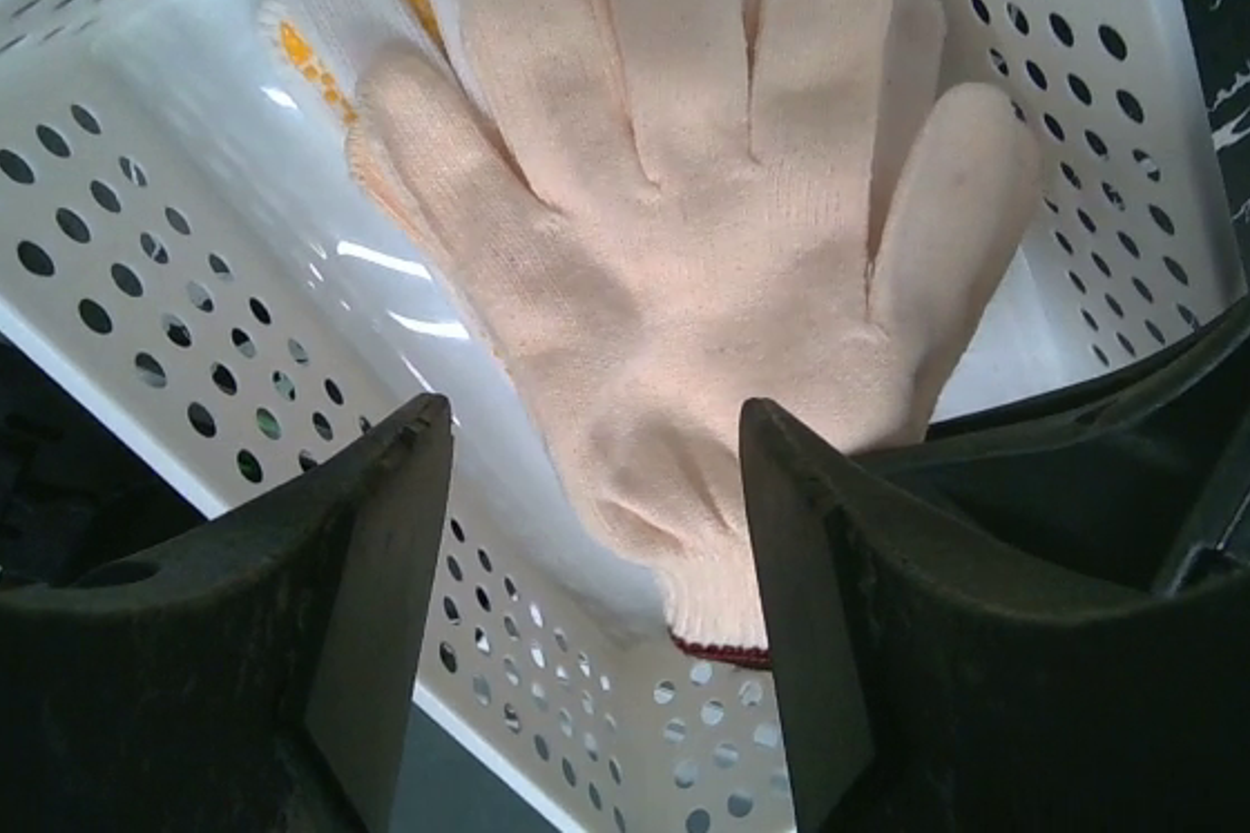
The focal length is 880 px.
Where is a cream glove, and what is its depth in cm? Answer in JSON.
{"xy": [657, 242], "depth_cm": 21.5}
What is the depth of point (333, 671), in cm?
8.7
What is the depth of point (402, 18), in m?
0.201
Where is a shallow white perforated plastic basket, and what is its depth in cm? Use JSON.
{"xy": [117, 186], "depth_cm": 19.6}
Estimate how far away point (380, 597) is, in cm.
10.5
